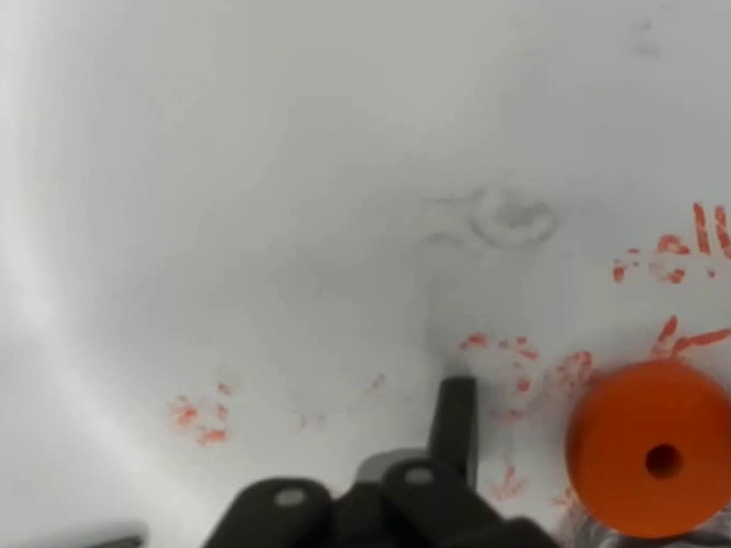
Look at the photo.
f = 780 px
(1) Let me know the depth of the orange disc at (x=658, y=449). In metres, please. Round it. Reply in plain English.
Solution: The range from the camera to the orange disc at (x=658, y=449) is 0.15 metres.
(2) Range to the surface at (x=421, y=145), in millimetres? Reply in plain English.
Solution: In this image, the depth of the surface at (x=421, y=145) is roughly 149 millimetres.
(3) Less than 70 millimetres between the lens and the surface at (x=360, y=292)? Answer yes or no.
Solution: no
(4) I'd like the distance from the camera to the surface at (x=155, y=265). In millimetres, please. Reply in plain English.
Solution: The distance from the camera to the surface at (x=155, y=265) is 163 millimetres.
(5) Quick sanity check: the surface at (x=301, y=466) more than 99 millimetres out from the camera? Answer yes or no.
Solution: yes
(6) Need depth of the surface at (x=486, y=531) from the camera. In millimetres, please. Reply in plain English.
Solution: The depth of the surface at (x=486, y=531) is 97 millimetres.
